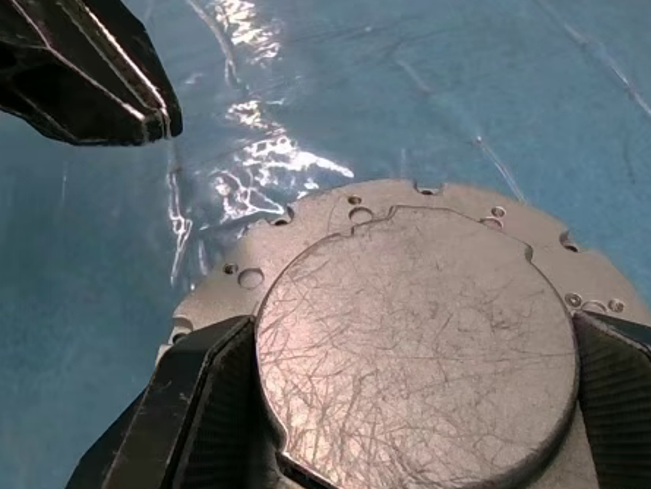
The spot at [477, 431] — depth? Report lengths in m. 0.082
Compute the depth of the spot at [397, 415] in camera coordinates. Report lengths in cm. 8.4
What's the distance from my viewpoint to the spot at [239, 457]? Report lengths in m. 0.084
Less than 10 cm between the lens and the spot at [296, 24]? No
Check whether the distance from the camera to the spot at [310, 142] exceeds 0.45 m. No
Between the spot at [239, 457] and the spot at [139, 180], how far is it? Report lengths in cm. 15.6
